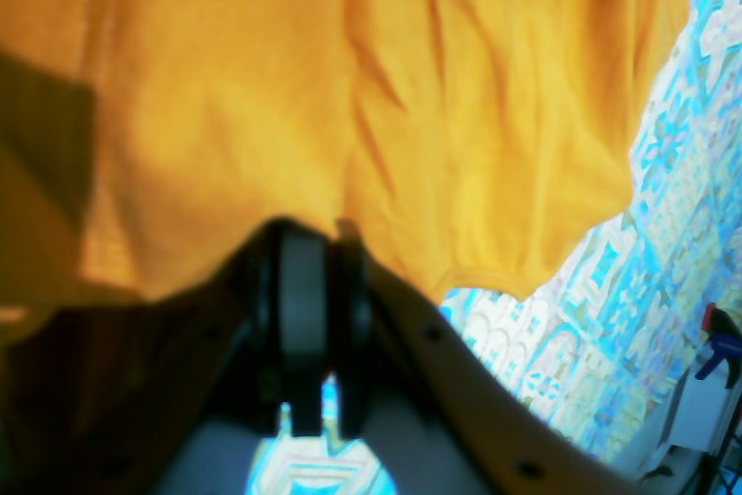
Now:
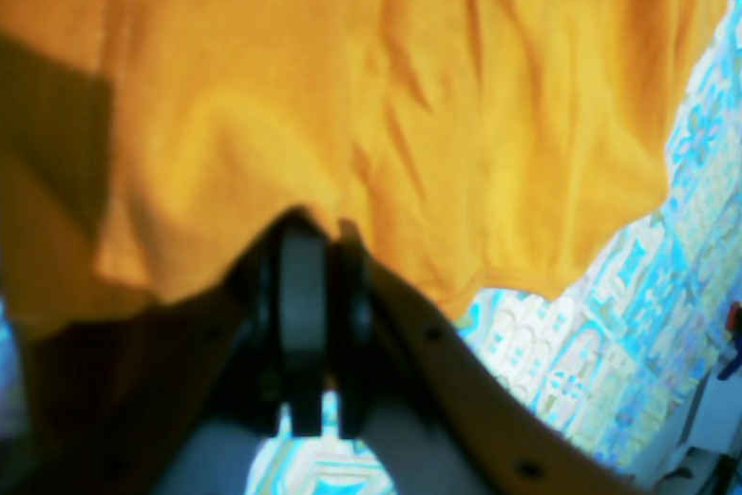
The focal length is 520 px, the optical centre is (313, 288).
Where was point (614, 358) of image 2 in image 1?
[590, 359]
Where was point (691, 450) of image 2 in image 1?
[672, 449]
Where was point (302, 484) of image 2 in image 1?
[278, 486]
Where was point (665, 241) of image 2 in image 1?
[637, 244]
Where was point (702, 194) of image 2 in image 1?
[672, 197]
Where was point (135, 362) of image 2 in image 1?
[99, 367]
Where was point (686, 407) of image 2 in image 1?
[665, 406]
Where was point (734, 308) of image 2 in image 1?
[710, 309]
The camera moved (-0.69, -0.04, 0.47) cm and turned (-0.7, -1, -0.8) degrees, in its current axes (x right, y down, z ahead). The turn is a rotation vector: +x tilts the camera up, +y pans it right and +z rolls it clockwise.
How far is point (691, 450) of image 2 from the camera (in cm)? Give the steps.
Same point in image 1: (672, 449)
Lens distortion: small
Corrected for the turn = (672, 449) rotated by (0.7, 1, 0.8) degrees = (682, 449)
Parallax in x = 682 - 691 = -9 px, too small to triangulate
Depth ≈ 67.9 cm
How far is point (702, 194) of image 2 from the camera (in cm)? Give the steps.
Same point in image 1: (672, 197)
Lens distortion: small
Corrected for the turn = (672, 197) rotated by (0.7, 1, 0.8) degrees = (688, 194)
Parallax in x = 688 - 702 = -14 px
Pixels from centre = 688 - 313 = 375 px
Depth = (focal length · move right - pixels from centre · move ahead) / parallax = (520 · (-0.69) - 375 · 0.47) / (-14) = (-358.8 - 176.25) / (-14) = -535.05 / (-14) = 38.2 cm
